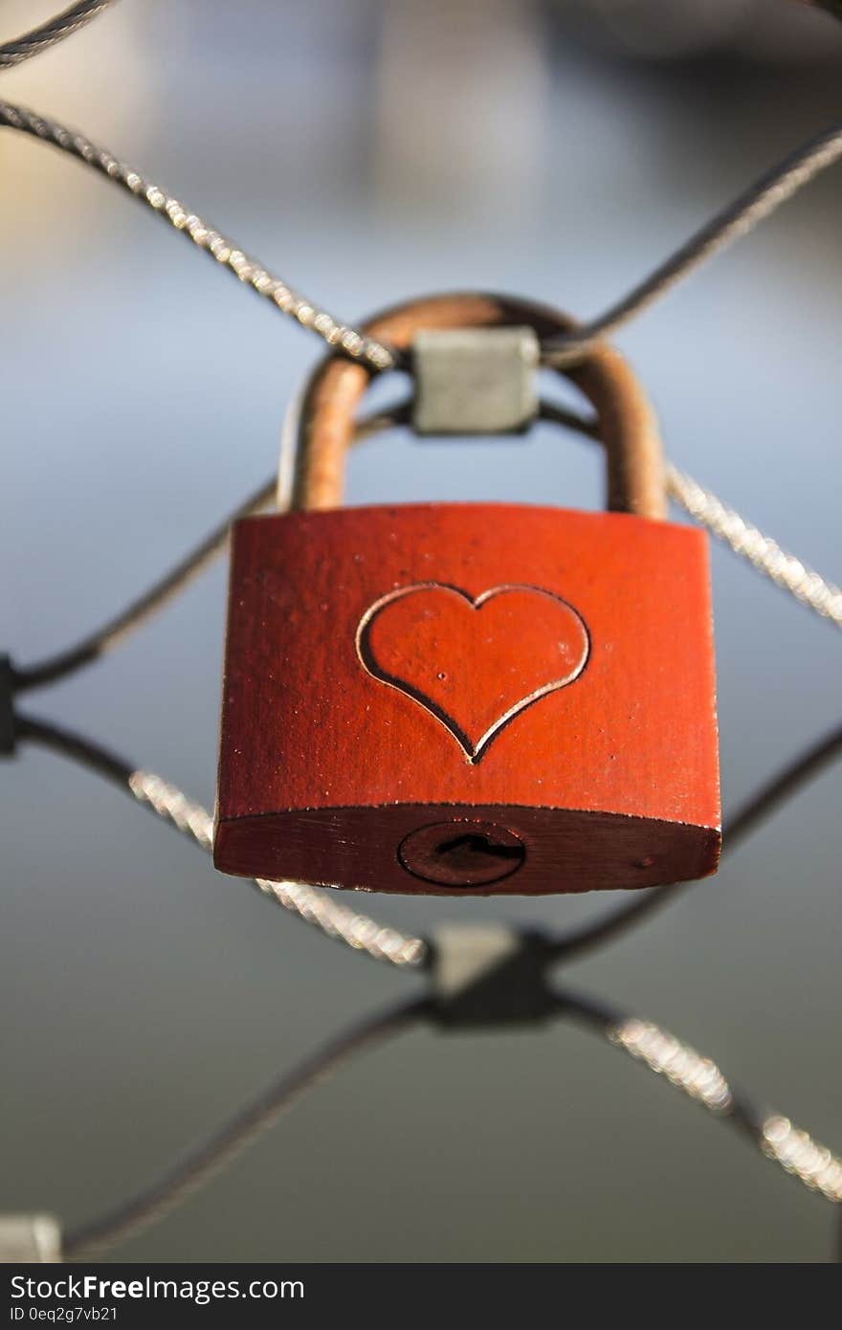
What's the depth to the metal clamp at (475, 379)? About 9.7 inches.
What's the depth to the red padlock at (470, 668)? About 8.7 inches.
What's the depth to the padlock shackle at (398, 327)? About 9.8 inches.
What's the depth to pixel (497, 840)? About 8.9 inches.
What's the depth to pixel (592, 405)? About 10.0 inches.
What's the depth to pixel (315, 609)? About 8.9 inches.
